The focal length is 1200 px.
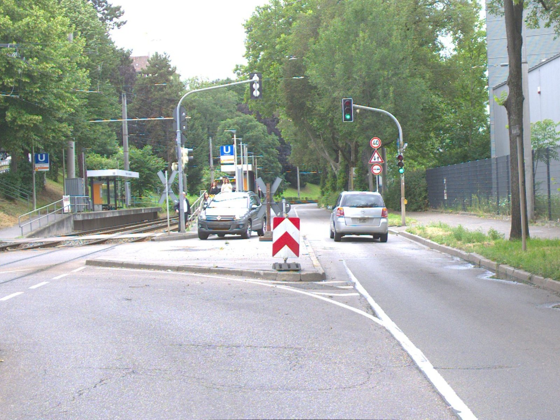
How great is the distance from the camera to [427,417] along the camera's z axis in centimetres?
835

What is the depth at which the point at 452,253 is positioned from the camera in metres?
31.5

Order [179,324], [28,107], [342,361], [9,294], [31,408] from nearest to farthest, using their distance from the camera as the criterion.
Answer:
1. [31,408]
2. [342,361]
3. [179,324]
4. [9,294]
5. [28,107]

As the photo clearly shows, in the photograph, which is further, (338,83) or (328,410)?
(338,83)

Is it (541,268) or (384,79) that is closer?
(541,268)

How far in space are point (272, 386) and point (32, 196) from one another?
222 feet

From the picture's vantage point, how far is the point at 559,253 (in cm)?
2339

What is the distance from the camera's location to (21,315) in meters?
15.2

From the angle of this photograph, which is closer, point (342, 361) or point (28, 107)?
point (342, 361)

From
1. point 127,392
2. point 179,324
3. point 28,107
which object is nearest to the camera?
point 127,392

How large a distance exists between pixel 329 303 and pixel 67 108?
44088 millimetres

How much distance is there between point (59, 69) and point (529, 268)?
129 ft

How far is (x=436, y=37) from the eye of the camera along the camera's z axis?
72269 mm

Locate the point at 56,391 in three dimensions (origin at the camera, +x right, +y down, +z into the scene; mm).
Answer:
(-1716, 1382, 9246)

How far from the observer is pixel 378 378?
10.1 metres

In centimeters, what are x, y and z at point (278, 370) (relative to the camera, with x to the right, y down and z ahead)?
(-2, 139, 1047)

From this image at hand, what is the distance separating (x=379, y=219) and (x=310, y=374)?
27.3m

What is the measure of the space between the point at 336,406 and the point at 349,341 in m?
4.11

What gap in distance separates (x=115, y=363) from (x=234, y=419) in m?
2.93

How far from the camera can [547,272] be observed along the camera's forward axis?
2064cm

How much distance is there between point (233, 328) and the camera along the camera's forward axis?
13.7 m

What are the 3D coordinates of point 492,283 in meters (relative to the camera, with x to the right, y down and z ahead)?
(3.78, 1.30, 21.28)

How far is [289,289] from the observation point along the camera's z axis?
63.1ft
